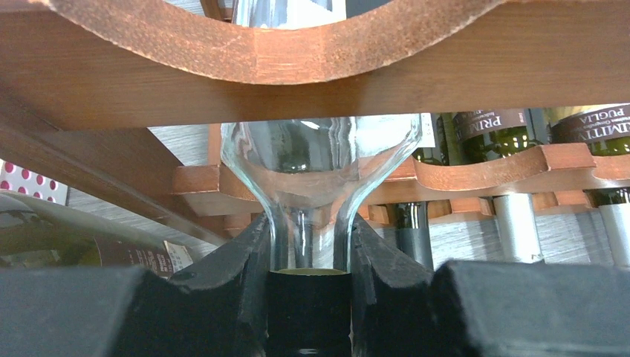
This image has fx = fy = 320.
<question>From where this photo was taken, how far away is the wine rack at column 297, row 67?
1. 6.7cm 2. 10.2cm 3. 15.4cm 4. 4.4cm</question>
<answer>1</answer>
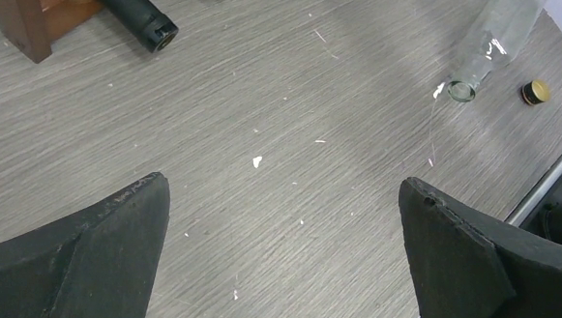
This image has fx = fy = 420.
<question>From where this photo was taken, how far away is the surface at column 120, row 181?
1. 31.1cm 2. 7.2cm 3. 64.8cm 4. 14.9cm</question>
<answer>1</answer>
